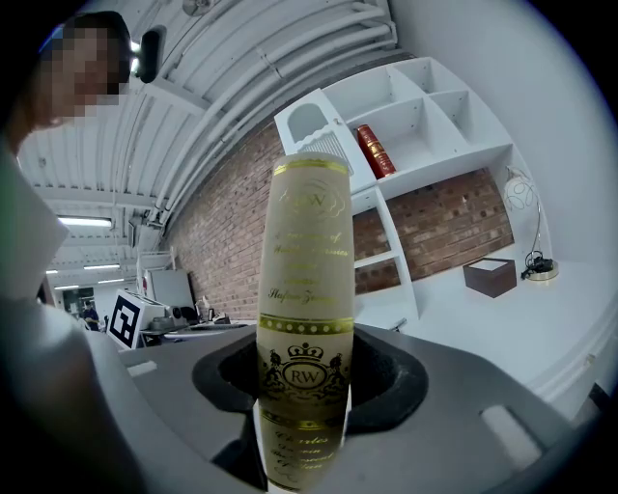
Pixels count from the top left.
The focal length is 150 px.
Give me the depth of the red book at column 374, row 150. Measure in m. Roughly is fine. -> ~0.48 m.
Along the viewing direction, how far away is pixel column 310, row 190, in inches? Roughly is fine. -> ~3 in.
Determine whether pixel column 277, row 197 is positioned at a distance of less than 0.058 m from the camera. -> No.
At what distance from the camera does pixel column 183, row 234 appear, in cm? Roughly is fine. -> ~190 cm.
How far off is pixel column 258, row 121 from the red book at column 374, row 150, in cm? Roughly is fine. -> ~138 cm.
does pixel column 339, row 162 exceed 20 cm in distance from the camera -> No.
